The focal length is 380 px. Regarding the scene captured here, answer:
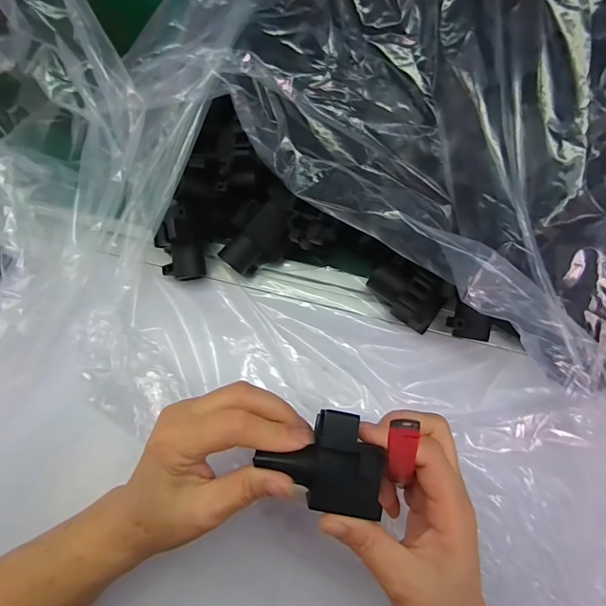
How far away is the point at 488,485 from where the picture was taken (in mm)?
321

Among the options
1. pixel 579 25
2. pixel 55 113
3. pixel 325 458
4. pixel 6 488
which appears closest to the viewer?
pixel 325 458

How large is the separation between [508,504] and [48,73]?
56.2 cm

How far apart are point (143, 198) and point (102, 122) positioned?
84 millimetres

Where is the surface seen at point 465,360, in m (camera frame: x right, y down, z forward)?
(0.147, 0.051, 0.351)

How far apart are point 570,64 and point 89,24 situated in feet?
1.230

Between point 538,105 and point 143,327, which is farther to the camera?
point 143,327

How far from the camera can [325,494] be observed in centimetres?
20.5

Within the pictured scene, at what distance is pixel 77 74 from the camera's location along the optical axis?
347 millimetres

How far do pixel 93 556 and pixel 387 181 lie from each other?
33.1 centimetres

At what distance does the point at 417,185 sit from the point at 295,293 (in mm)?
150

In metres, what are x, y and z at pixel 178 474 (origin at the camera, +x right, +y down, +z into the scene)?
(-0.065, 0.089, 0.206)

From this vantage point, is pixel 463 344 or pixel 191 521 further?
pixel 463 344

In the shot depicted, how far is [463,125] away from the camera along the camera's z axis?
28.1 centimetres

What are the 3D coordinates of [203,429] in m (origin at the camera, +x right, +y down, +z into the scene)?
(-0.050, 0.064, 0.199)

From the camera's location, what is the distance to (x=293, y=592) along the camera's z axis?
298 millimetres

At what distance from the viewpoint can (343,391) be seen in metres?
0.347

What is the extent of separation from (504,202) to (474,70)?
95 mm

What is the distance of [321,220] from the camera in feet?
1.109

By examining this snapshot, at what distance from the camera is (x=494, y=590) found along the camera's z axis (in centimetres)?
29.6

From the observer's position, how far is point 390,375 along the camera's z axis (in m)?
0.343

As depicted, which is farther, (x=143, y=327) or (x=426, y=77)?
(x=143, y=327)

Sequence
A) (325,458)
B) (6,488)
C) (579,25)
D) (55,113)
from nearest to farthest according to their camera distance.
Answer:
(325,458) → (579,25) → (6,488) → (55,113)
